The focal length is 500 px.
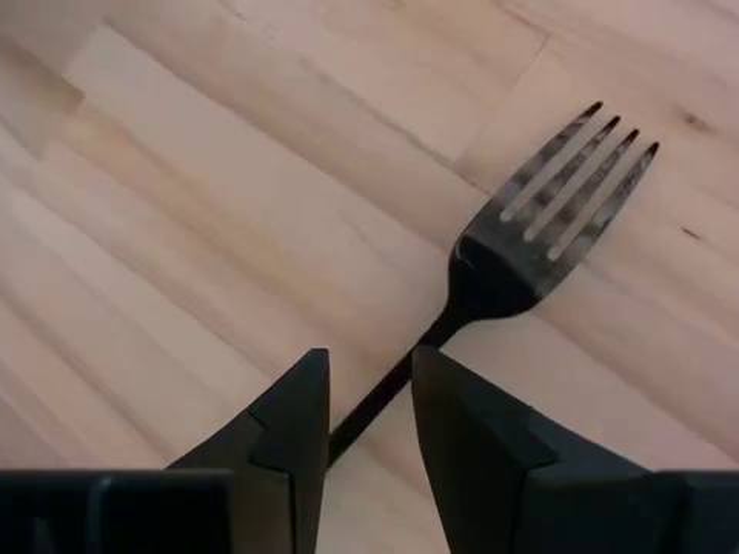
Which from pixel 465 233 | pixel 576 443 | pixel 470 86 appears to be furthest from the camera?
pixel 470 86

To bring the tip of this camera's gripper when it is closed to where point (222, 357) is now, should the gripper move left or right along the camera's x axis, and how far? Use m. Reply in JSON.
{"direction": "left", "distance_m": 0.044}

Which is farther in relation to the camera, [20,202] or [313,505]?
[20,202]

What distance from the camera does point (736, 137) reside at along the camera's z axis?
13.7cm

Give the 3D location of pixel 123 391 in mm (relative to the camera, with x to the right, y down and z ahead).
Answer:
(-74, 34, 144)

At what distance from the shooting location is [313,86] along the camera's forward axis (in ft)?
0.49

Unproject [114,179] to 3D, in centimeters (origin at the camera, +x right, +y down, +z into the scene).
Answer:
(-8.1, -3.1, 15.2)

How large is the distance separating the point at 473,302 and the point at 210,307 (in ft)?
0.25

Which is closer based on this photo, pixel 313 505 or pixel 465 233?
pixel 313 505

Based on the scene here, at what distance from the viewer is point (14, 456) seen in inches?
5.68

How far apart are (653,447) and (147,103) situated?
0.571 ft

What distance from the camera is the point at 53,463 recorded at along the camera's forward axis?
5.63 inches

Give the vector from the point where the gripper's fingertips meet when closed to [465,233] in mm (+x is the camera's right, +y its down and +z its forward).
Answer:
(21, -30, 13)

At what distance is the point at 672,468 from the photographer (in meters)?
0.13

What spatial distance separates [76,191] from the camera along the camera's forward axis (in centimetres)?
15.3

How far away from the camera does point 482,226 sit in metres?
0.12

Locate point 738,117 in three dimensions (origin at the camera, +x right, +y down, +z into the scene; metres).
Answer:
(0.096, -0.042, 0.138)

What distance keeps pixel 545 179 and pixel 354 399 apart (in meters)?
0.08

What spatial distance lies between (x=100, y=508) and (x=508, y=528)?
5.1 centimetres

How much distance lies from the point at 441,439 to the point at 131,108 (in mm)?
139

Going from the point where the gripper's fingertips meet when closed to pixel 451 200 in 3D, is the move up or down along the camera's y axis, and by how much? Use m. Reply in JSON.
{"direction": "up", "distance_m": 0.040}

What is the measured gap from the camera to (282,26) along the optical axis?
0.503 ft

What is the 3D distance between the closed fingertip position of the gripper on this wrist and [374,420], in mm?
33

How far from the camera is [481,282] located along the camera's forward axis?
12.2 cm

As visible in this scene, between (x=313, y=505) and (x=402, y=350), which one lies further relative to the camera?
(x=402, y=350)

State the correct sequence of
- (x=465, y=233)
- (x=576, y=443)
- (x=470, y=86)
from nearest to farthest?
(x=576, y=443), (x=465, y=233), (x=470, y=86)
